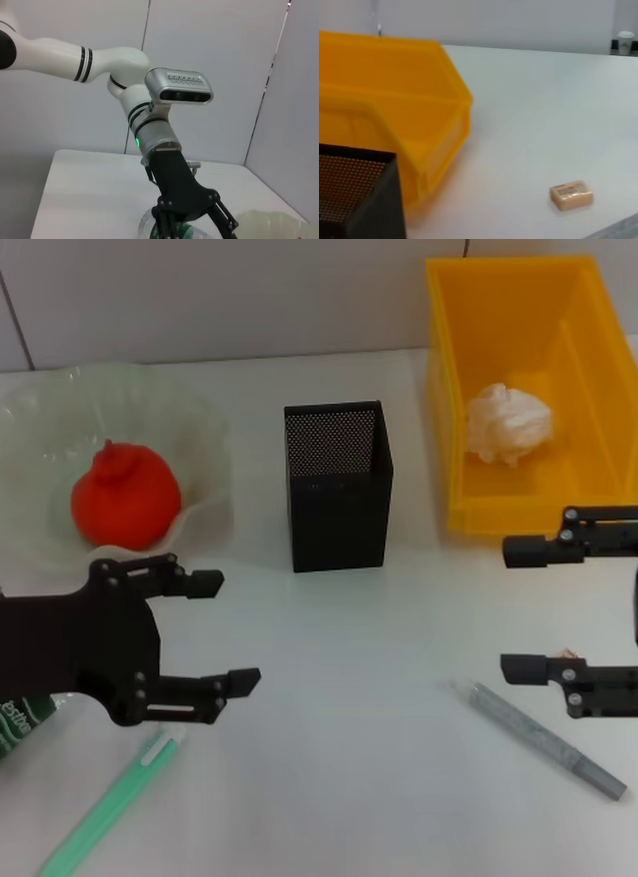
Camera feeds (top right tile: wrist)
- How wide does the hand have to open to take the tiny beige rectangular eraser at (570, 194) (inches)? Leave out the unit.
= 0.9
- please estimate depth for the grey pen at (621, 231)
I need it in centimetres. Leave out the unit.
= 38.9
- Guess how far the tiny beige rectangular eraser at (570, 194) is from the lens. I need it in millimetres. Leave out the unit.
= 430
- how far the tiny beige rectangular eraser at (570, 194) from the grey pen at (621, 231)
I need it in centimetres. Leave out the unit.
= 5.6
